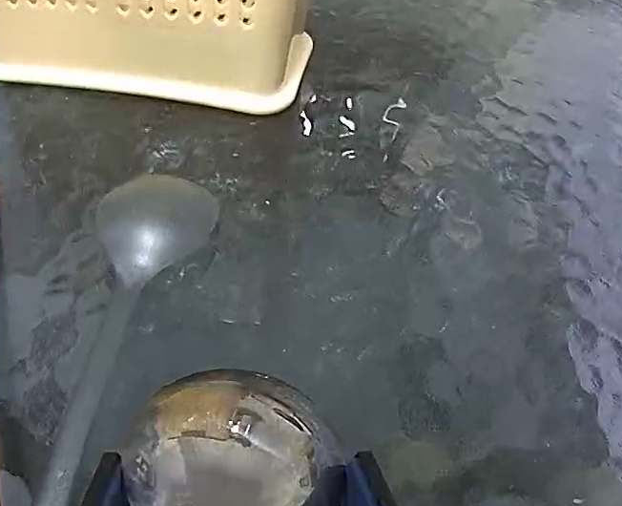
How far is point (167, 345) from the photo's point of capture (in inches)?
6.07

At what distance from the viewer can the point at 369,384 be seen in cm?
15.5

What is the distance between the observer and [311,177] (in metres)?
0.200

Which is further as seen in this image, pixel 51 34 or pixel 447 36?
pixel 447 36

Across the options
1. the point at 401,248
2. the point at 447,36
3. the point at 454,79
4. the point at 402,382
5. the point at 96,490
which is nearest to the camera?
the point at 96,490

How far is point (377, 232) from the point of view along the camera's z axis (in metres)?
0.188

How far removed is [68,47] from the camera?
206mm

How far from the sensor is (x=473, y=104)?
240 mm

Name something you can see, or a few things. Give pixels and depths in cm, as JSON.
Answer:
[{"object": "metal spoon", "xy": [227, 462], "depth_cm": 10.3}, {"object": "translucent grey ladle", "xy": [155, 234], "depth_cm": 17.7}]

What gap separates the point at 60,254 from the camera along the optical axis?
16.8cm

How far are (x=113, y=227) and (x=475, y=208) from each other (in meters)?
0.122

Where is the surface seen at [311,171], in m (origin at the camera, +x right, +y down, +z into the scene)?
(0.000, -0.028, 0.202)

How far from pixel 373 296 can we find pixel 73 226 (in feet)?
0.314

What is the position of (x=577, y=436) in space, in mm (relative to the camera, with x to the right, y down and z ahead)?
(79, 50, 152)

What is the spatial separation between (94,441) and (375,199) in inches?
4.65

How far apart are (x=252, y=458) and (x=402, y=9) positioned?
0.838ft

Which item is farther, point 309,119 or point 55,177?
point 309,119

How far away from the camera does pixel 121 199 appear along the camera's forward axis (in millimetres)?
184
